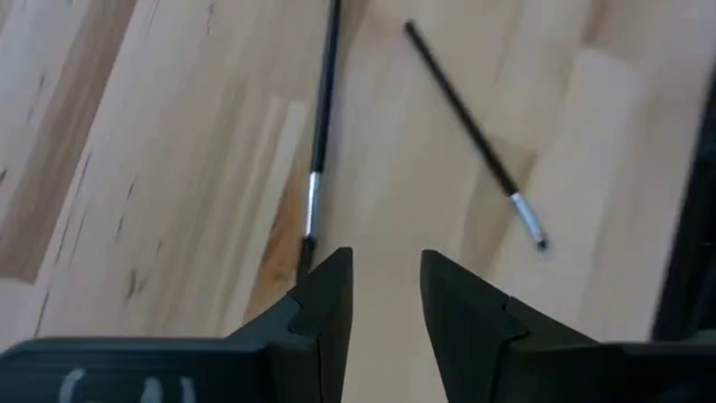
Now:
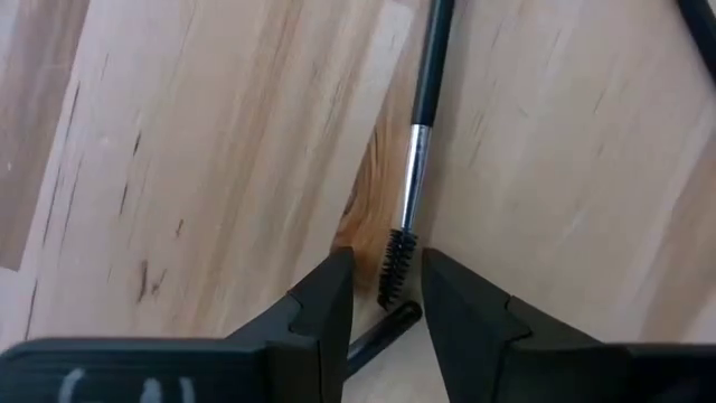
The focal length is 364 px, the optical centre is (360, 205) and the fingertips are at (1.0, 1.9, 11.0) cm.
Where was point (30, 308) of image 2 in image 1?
[41, 311]
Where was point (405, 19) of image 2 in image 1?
[303, 112]
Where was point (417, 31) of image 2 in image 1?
[311, 118]
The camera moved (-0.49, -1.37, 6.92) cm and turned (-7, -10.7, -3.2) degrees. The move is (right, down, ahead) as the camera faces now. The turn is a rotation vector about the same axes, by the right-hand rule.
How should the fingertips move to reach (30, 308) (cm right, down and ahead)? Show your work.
Match in image 1: (41, 311)
Lens distortion: small
Without the rotation = (41, 311) rotated by (7, 10.7, 3.2) degrees = (147, 240)
Parallax in x = 147 - 30 = 117 px
Pixels from centre = 147 - 360 = -213 px
Depth = (focal length * move right - pixels from centre * move ahead) / parallax = (364 * (-0.49) - (-213) * 6.92) / 117 = (-178.36 - (-1473.96)) / 117 = 1295.6 / 117 = 11.1 cm
Right of the camera ~ -10.2 cm
Down from the camera ~ 3.2 cm
Offset = (right, down, depth) - fingertips = (-10.2, 3.2, 11.1) - (1.0, 1.9, 11.0) = (-11.2, 1.3, 0.1) cm
Between the fingers? no
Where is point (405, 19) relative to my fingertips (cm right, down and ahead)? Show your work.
Match in image 1: (303, 112)
Lens distortion: small
Without the rotation = (303, 112) rotated by (7, 10.7, 3.2) degrees = (377, 63)
Parallax in y = 63 - 19 = 44 px
Pixels from centre = 63 - 205 = -142 px
Depth = (focal length * move down - pixels from centre * move ahead) / parallax = (364 * (-1.37) - (-142) * 6.92) / 44 = (-498.68 - (-982.64)) / 44 = 483.96 / 44 = 11.0 cm
Right of the camera = (x - centre x) * depth / focal length = (405 - 360) * 11.0 / 364 = 1.4 cm
Down from the camera = (y - centre y) * depth / focal length = (19 - 205) * 11.0 / 364 = -5.6 cm
Offset = (right, down, depth) - fingertips = (1.4, -5.6, 11.0) - (1.0, 1.9, 11.0) = (0.4, -7.5, 0.0) cm
Between the fingers? no
